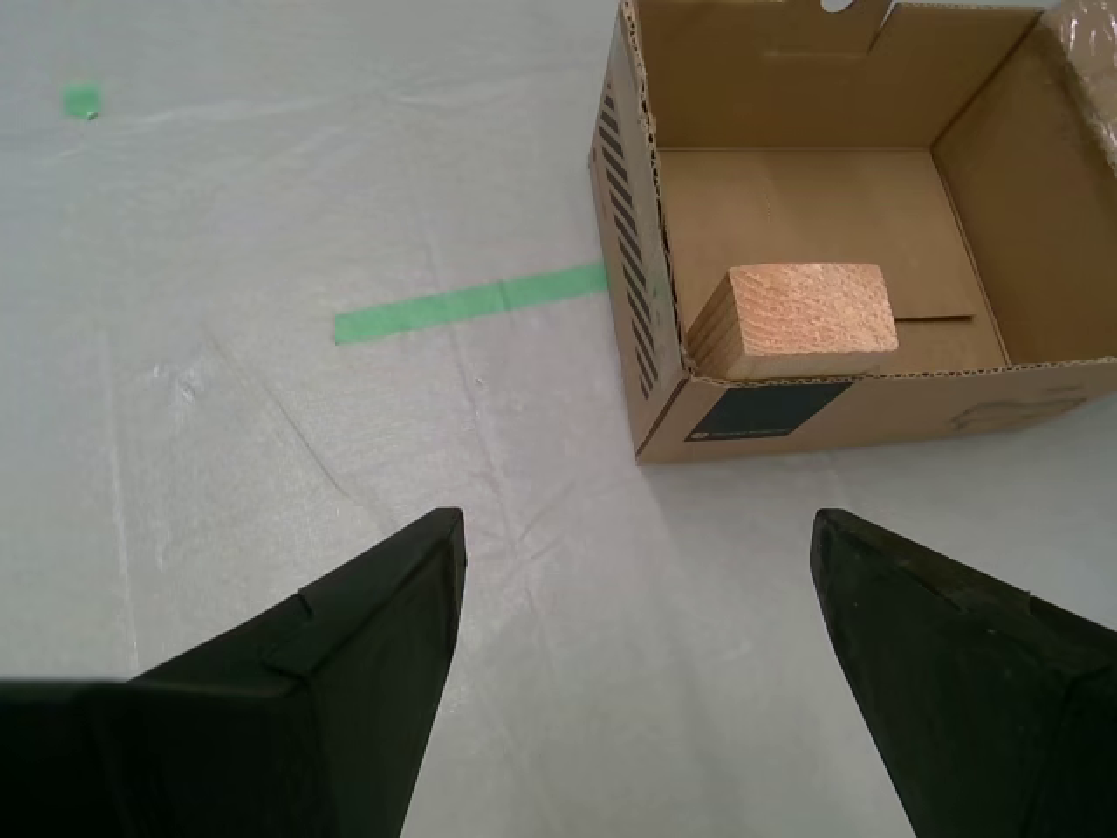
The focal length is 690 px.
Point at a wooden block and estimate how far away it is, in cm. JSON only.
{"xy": [808, 318], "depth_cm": 24.8}
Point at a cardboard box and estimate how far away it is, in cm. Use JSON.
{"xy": [920, 144], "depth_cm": 44.2}
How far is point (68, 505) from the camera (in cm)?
31.5
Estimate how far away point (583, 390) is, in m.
0.368
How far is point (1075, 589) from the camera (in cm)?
35.8
